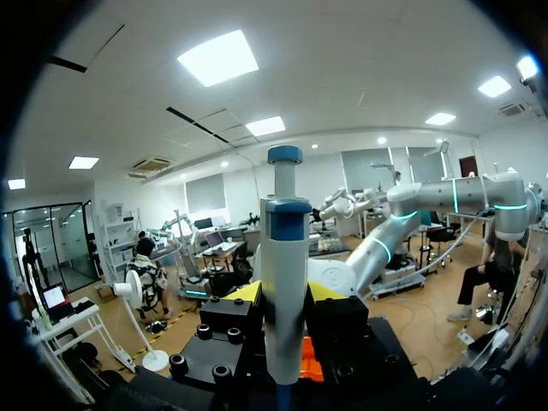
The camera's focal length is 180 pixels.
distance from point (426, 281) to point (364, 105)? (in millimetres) 2765 millimetres
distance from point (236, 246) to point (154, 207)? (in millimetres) 3701 millimetres
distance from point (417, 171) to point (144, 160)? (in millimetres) 7278 millimetres
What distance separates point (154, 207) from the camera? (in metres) 4.386 metres
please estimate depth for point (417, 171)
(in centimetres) 450.0 centimetres
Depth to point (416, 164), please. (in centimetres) 448.8 centimetres
